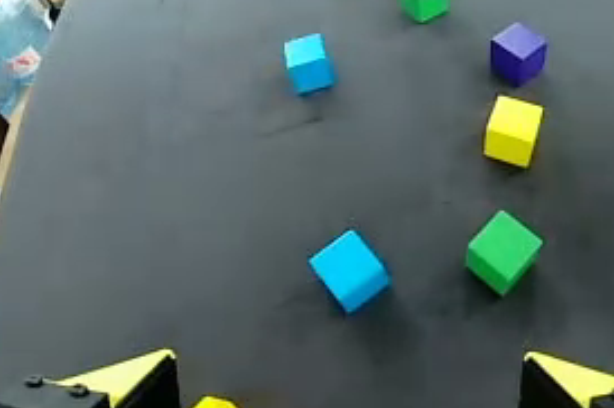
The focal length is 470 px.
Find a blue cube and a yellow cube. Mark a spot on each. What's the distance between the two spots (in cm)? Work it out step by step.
Blue cube: at (352, 272), depth ≈ 25.4 cm
Yellow cube: at (512, 131), depth ≈ 27.8 cm
Difference in the image plane ≈ 12.7 cm
Depth difference = 27.8 - 25.4 = 2.4 cm
Distance = √(difference in the image plane² + depth difference²) = √(12.7² + 2.4²) = 12.9 cm
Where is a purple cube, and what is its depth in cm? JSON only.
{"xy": [516, 52], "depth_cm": 30.8}
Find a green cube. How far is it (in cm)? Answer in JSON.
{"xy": [507, 245], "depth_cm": 24.3}
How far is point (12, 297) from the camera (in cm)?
32.7
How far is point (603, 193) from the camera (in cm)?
27.5
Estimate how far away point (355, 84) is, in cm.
36.2
